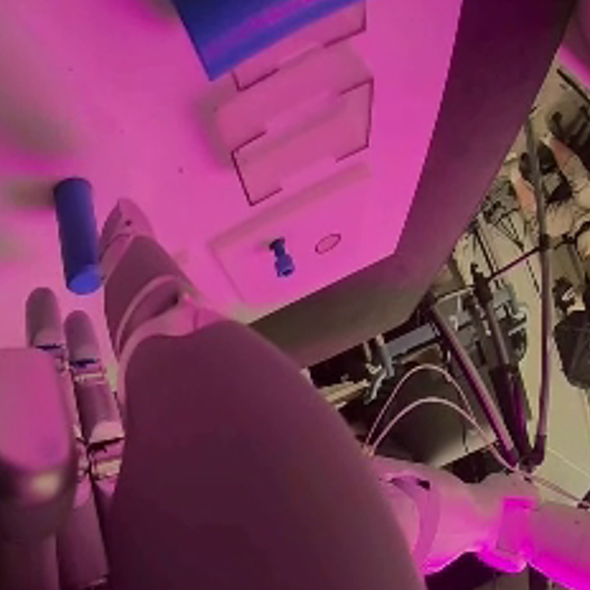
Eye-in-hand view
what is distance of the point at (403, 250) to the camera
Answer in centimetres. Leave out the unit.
38.9
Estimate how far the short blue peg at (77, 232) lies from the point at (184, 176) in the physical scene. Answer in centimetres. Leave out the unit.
6.7
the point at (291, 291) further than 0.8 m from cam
no
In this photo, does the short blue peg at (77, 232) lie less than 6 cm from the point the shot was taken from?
no
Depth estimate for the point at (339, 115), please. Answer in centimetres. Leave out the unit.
15.8
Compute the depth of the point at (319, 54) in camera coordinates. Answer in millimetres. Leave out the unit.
135
